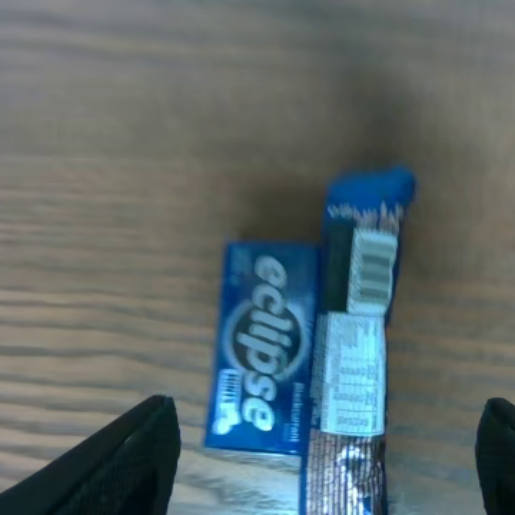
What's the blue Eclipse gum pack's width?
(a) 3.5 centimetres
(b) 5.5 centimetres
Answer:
(a)
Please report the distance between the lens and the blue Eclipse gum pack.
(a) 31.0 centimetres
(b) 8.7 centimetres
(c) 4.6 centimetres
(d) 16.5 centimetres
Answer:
(d)
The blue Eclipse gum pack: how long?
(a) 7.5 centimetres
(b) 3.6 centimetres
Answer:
(a)
